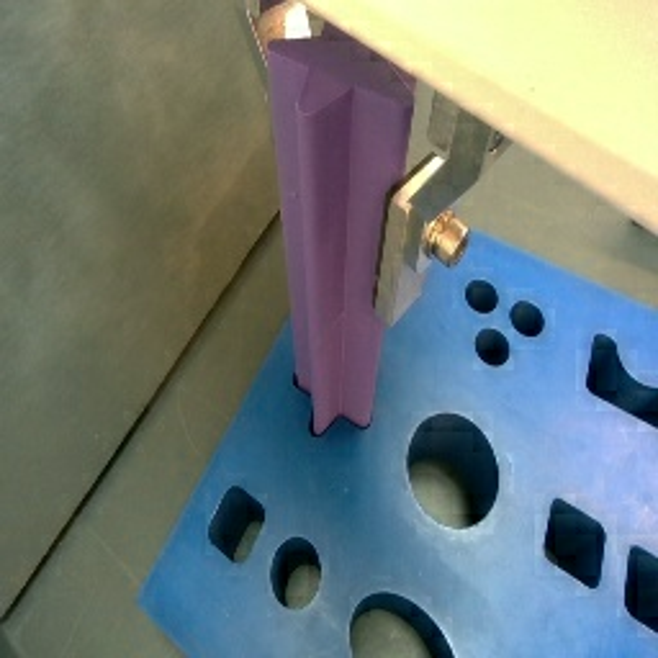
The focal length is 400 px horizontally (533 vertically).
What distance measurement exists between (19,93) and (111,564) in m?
0.21

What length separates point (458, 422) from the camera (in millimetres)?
194

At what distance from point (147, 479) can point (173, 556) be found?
0.09 m

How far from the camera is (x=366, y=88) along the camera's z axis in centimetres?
10.1

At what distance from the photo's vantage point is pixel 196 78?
0.29 meters

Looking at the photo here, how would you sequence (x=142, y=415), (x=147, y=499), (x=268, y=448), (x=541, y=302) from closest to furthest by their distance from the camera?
(x=268, y=448) < (x=541, y=302) < (x=147, y=499) < (x=142, y=415)

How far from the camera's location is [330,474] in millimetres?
182

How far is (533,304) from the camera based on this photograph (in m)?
0.21

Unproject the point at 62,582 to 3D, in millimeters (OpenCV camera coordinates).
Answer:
(-149, 108, 229)

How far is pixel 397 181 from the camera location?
11.1 centimetres

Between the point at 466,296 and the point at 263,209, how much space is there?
17.4cm

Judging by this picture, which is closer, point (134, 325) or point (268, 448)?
point (268, 448)

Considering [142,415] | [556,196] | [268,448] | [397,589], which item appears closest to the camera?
[397,589]

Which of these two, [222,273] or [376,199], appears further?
[222,273]

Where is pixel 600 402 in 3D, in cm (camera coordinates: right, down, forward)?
(13.3, 2.5, 19.0)

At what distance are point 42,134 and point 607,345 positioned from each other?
329mm

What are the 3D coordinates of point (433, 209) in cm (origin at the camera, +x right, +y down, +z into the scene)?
(3.1, -2.5, 11.0)

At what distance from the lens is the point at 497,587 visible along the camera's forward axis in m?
0.16

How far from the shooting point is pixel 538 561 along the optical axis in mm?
161

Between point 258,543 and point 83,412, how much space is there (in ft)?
0.46

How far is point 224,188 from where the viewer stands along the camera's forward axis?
30.5 centimetres

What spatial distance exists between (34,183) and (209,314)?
0.401ft

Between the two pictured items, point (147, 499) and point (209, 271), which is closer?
point (147, 499)
